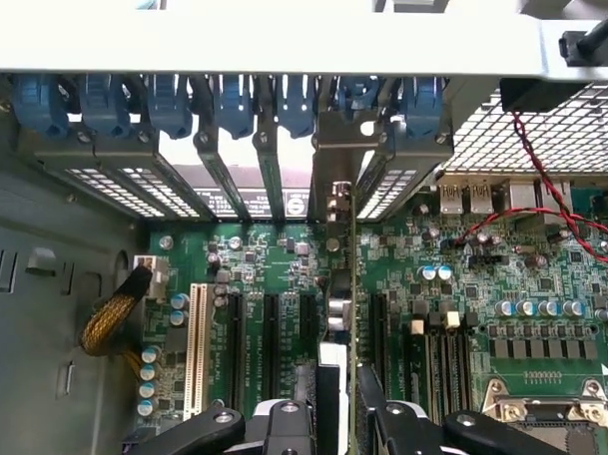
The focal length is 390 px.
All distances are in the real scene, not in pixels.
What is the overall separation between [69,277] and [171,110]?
3.75 inches

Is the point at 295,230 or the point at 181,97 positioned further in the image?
the point at 295,230

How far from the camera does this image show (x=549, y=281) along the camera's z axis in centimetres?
23.6

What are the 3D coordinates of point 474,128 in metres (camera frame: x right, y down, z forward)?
(0.070, -0.041, 0.161)

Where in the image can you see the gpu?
(350, 283)

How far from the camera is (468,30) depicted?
96 millimetres

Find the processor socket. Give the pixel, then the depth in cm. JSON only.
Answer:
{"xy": [542, 423], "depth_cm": 21.8}

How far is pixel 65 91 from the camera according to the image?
0.13 m

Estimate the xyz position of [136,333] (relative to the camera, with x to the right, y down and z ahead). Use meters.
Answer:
(-0.095, 0.060, 0.221)

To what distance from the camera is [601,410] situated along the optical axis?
22.1cm

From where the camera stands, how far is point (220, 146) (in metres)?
0.13

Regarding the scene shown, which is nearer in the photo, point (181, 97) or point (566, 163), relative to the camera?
point (181, 97)

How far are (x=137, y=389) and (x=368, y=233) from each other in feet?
0.54

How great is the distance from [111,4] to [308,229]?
190 mm

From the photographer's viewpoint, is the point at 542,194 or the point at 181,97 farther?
the point at 542,194

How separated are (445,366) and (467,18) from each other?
18.6 centimetres

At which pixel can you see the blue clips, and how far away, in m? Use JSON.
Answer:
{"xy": [233, 105], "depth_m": 0.121}

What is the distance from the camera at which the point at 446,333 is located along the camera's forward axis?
0.22 m

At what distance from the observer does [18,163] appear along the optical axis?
0.440 ft

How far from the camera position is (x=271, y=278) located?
233 millimetres
